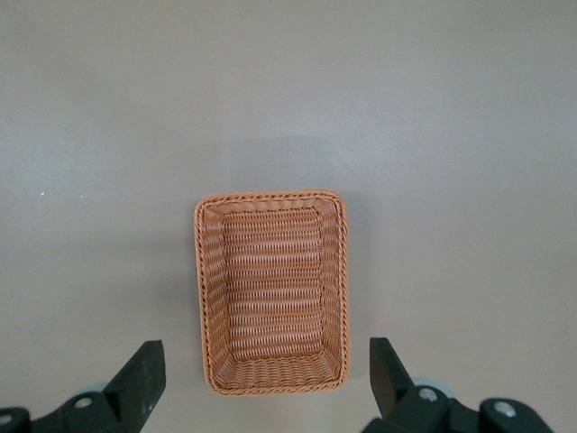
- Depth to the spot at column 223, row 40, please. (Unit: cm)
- about 58.7 cm
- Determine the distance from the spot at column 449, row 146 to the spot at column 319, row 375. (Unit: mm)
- about 458 mm
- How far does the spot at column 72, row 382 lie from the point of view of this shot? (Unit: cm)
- about 63.2 cm
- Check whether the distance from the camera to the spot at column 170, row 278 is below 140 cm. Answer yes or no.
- yes
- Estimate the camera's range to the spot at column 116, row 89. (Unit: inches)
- about 23.3 in
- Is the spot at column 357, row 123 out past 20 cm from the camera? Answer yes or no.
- yes
